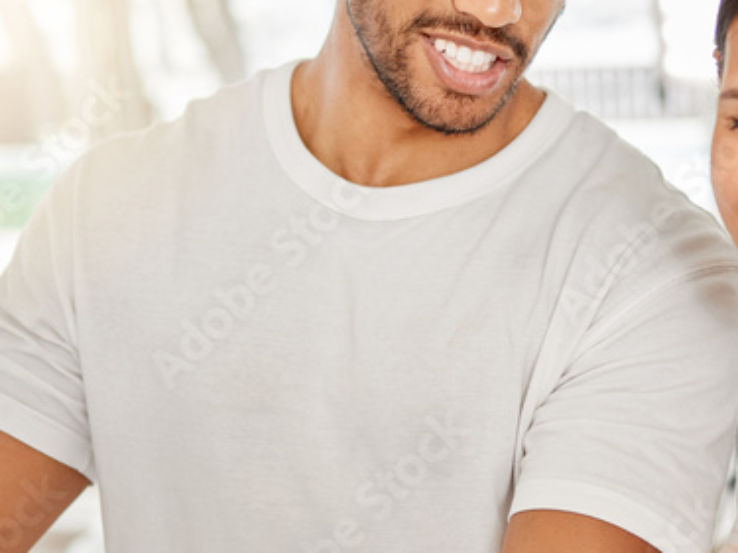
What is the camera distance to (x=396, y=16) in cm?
129

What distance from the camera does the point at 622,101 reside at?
481 cm

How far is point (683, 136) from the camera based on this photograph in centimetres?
469

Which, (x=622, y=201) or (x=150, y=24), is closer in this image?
(x=622, y=201)

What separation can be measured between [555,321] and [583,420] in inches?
4.0

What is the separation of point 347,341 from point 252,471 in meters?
0.13

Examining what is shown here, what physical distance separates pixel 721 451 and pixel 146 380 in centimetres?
49

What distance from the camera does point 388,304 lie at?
1.22 meters

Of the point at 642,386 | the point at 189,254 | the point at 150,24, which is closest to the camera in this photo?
the point at 642,386

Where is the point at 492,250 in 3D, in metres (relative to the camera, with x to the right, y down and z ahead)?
(0.10, -0.02, 1.22)

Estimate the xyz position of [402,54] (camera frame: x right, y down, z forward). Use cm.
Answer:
(3, -19, 128)

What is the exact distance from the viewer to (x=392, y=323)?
122cm

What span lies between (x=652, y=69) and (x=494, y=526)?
3.76 m

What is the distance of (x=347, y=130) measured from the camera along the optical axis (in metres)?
1.32

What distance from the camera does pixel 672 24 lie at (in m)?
3.82

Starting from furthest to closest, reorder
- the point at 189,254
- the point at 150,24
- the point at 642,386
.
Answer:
the point at 150,24 > the point at 189,254 > the point at 642,386

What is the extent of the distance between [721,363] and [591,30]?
148 inches

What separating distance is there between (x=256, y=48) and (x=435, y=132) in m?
3.96

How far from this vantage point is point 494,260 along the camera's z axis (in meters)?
1.21

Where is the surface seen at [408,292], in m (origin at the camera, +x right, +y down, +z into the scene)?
(0.03, 0.01, 1.23)

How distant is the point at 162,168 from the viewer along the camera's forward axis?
1.37 meters
